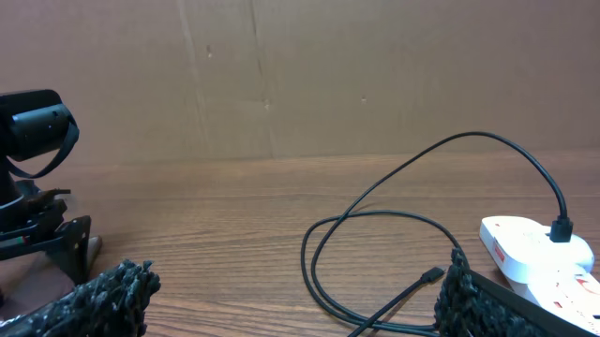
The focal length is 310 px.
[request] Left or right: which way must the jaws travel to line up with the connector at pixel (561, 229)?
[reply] Right
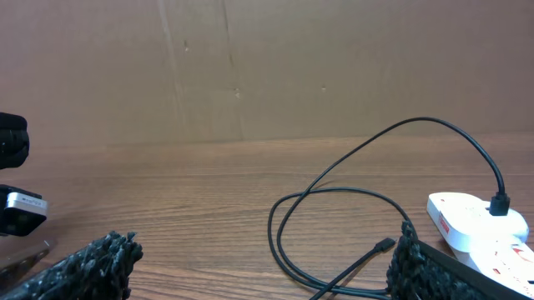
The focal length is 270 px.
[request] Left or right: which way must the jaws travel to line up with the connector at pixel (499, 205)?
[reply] Right
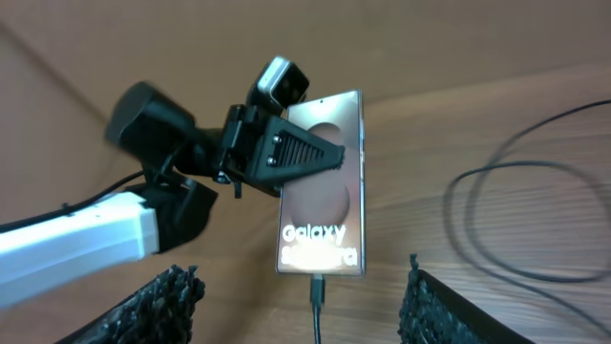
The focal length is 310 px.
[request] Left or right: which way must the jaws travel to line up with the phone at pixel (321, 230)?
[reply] Right
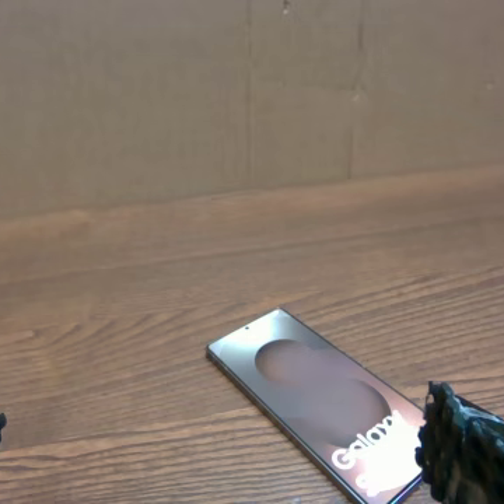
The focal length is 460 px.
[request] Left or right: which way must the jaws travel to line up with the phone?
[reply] Right
